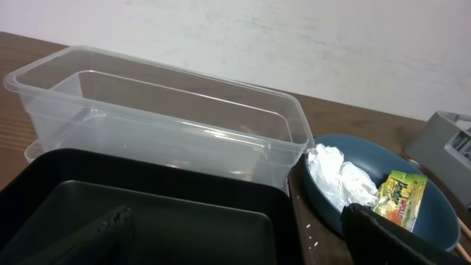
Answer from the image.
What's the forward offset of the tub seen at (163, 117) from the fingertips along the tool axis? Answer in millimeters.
153 mm.
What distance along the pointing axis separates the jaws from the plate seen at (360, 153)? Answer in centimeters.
27.6 cm.
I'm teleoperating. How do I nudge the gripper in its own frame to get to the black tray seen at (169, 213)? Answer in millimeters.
Left by 74 mm, then down by 123 mm, then forward by 125 mm.
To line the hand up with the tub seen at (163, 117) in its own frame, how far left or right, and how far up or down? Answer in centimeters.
Left by 7.5 cm, then down by 2.0 cm.
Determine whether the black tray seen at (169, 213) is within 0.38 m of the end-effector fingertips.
Yes.
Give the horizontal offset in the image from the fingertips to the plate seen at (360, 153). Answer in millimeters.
Right by 209 mm.
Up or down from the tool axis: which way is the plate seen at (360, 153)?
Down.
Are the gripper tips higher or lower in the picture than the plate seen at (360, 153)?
Lower.
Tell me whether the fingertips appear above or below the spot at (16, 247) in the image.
Above.
